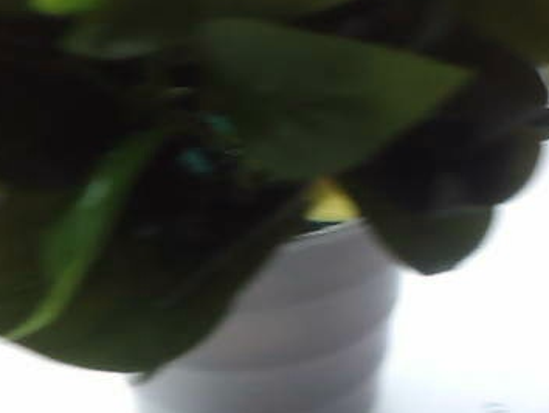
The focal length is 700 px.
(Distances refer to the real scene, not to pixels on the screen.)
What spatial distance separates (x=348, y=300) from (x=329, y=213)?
1.79 inches

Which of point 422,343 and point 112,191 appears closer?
point 112,191

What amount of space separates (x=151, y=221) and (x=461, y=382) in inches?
9.87

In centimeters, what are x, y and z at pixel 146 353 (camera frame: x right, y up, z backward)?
(-2.7, -3.1, -14.5)

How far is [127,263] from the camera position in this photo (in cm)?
15.5

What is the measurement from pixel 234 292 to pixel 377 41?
0.058 metres

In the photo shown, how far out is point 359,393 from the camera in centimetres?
29.4

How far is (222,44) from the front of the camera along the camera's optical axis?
0.124 meters

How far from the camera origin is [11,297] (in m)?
0.167

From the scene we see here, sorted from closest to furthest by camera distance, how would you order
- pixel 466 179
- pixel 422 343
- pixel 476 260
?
pixel 466 179 → pixel 422 343 → pixel 476 260

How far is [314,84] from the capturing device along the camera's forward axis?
12.0 centimetres

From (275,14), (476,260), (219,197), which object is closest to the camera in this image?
(275,14)

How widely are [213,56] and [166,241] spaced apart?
0.162 ft

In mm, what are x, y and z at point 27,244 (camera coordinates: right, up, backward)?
(-60, -9, -172)

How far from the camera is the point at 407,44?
0.137 meters

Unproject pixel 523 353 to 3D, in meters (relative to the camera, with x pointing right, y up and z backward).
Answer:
(0.136, -0.080, -0.382)

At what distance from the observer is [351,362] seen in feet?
0.913

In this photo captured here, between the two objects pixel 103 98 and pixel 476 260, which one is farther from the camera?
pixel 476 260

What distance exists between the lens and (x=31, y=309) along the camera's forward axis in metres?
0.167

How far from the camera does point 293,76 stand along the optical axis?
4.76 inches

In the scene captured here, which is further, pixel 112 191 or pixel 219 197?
pixel 219 197

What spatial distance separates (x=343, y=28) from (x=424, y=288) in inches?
13.33

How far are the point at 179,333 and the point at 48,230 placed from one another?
1.62 inches
